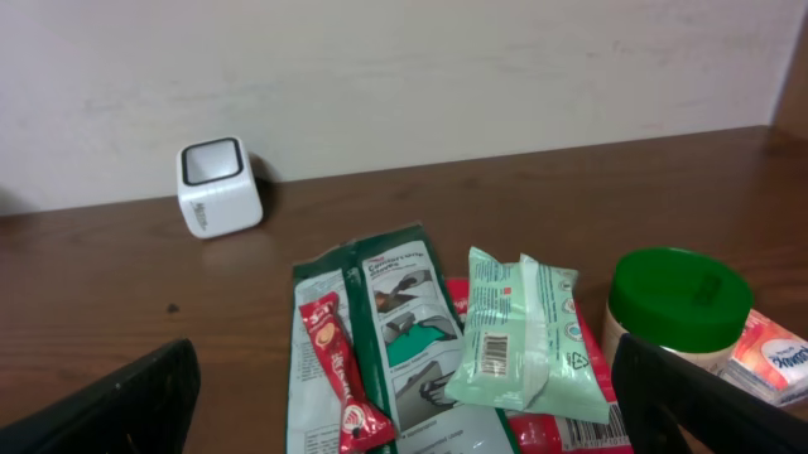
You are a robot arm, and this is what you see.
<question>How much farther forward along the gripper's axis is the red snack stick near x=366, y=426 than the fingertips? Reply in plain English.</question>
<answer>Only counting the approach direction, the red snack stick near x=366, y=426 is forward of the fingertip plane by 9.0 centimeters.</answer>
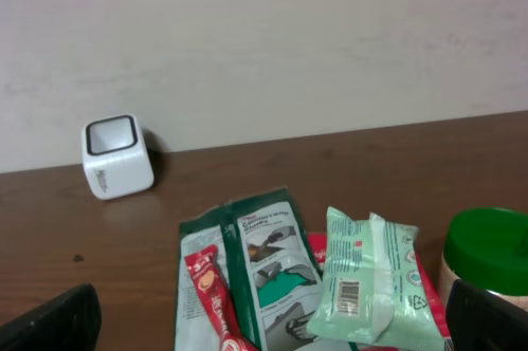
<question>How much farther forward along the gripper's axis is the green-lidded jar near x=503, y=250 than the fingertips? Reply in plain English.</question>
<answer>Only counting the approach direction, the green-lidded jar near x=503, y=250 is forward of the fingertip plane by 11.3 centimeters.</answer>
